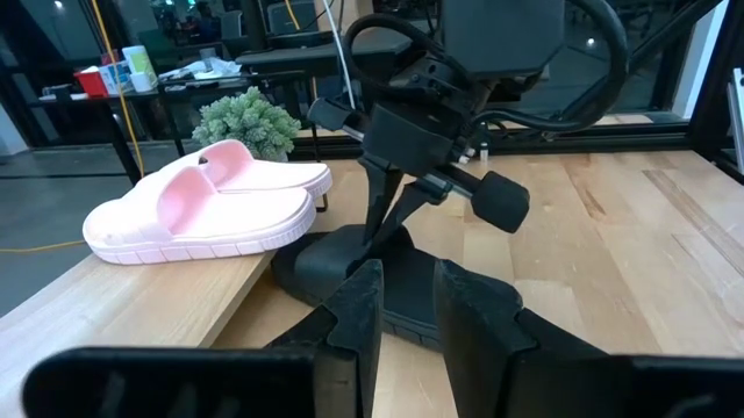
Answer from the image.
In a coordinate system for this image where y increases upward, would the pink slide at (174, 222) get a higher y value than the small green plant at (241, 117)?

No.

With col = 1 - int(2 * x / width), which index would the small green plant at (241, 117) get, column 1 or column 0?

Column 1.

To move the pink slide at (174, 222) to the centre of the picture, should it be slid right or left?

Right.

